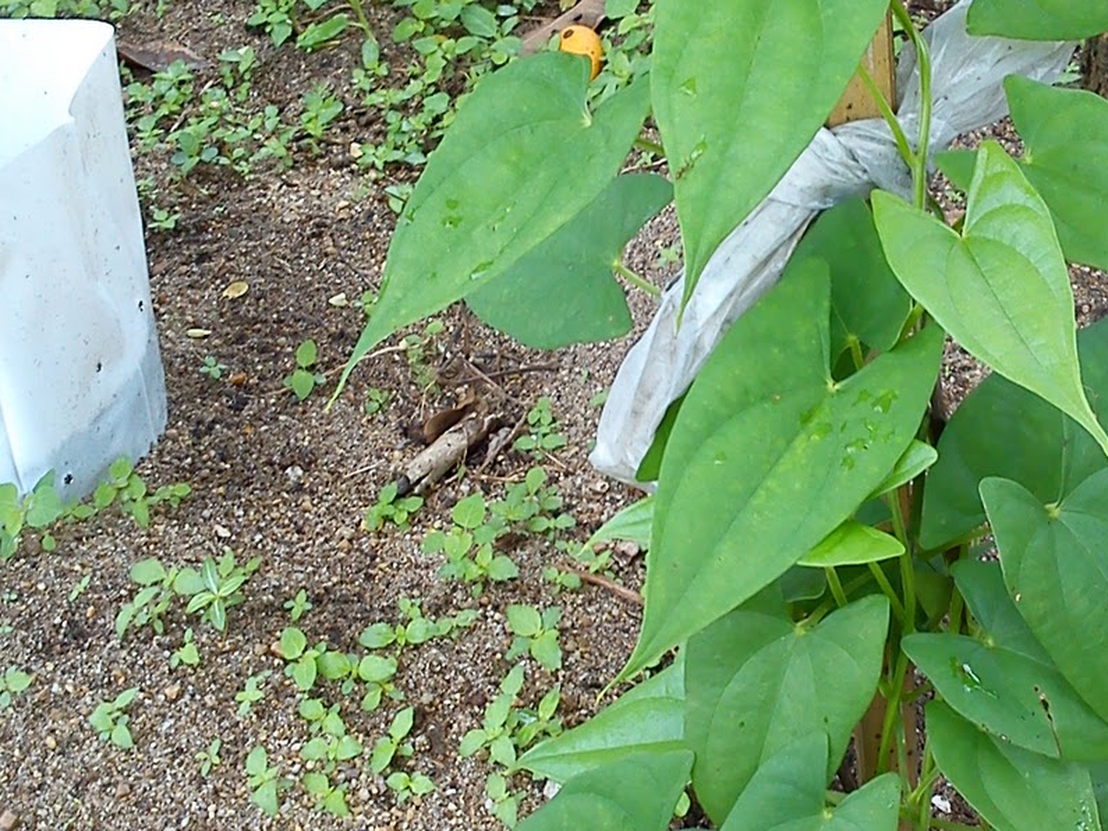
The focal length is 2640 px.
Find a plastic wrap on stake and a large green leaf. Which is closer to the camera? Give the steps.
Plastic wrap on stake: at (795, 208), depth ≈ 87.4 cm
Large green leaf: at (758, 34), depth ≈ 72.2 cm
Comparison: 72.2 < 87.4
Answer: large green leaf
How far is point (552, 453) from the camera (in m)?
1.362
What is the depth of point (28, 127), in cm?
124.3
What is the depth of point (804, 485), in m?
0.785
